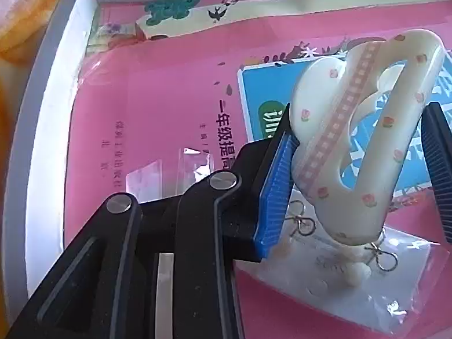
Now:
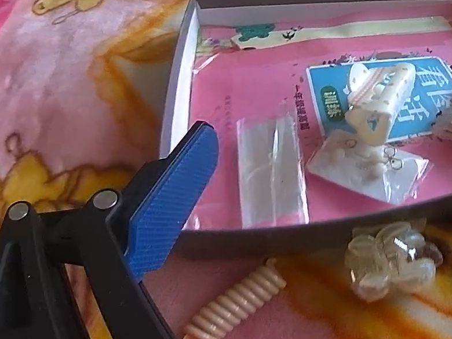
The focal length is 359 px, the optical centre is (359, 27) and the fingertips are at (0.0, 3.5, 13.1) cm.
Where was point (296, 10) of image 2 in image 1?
out of view
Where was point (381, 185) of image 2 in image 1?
[361, 300]
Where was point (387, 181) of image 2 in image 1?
[372, 293]
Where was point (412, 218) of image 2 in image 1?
out of view
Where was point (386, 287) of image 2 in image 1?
out of view
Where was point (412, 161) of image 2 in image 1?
[412, 251]
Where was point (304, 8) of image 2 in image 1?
out of view
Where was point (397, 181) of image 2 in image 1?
[388, 290]
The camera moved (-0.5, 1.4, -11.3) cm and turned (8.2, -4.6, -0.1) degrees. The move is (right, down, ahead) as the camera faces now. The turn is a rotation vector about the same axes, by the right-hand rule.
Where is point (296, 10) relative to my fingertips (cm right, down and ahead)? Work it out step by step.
Same point in image 1: out of view, so can't triangulate
Depth by eye: about 34.2 cm
Right of the camera = (x - centre x) * depth / focal length = (296 - 359) * 34.2 / 359 = -6.0 cm
Down from the camera = (y - centre y) * depth / focal length = (10 - 27) * 34.2 / 359 = -1.6 cm
From the fingertips = (right, down, depth) - fingertips = (-6.0, -1.6, 34.2) - (0.0, 3.5, 13.1) = (-6.0, -5.1, 21.1) cm
Is that point where the fingertips would close? no
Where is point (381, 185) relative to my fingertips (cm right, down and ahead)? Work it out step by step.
Same point in image 1: (361, 300)
Lens distortion: too large to triangulate
Depth by eye: about 19.4 cm
Right of the camera: about 1.2 cm
Down from the camera: about 9.2 cm
From the fingertips = (right, down, depth) - fingertips = (1.2, 9.2, 19.4) - (0.0, 3.5, 13.1) = (1.2, 5.7, 6.3) cm
Is that point where the fingertips would close? no
